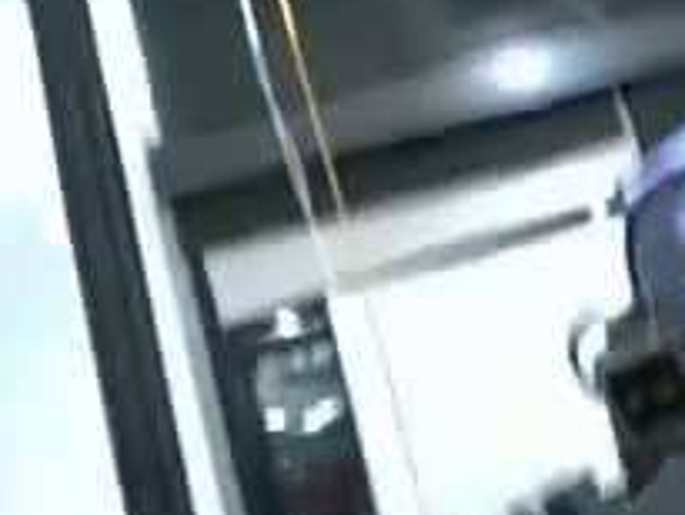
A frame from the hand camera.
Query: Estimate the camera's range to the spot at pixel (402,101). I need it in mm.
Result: roughly 3871 millimeters
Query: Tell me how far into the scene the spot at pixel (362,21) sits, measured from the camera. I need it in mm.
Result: roughly 3948 millimeters
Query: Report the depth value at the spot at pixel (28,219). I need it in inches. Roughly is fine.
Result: roughly 130 inches
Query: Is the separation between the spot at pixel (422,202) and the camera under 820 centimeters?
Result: yes
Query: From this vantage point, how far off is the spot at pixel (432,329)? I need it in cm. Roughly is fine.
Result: roughly 375 centimeters
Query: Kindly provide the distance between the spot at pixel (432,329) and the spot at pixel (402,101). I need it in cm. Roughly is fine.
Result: roughly 80 centimeters
